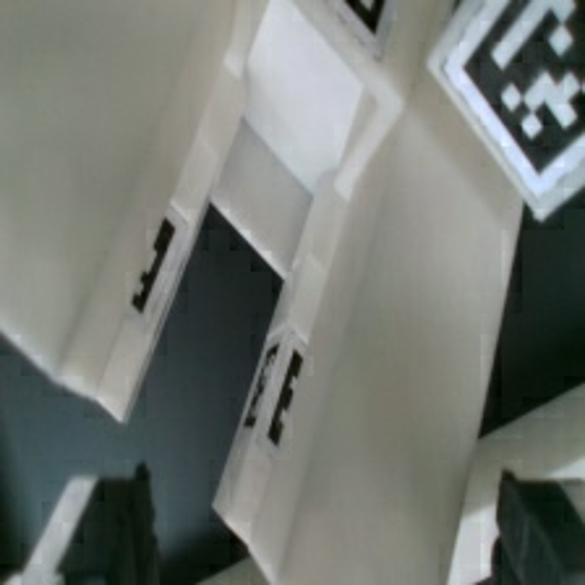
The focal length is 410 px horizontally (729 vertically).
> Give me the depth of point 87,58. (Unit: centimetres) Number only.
7.6
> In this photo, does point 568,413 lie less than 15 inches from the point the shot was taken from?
yes
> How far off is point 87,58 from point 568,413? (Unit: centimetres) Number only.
21.2
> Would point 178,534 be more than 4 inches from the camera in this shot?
yes
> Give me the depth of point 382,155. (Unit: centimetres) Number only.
9.9
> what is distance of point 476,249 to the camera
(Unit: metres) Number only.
0.092
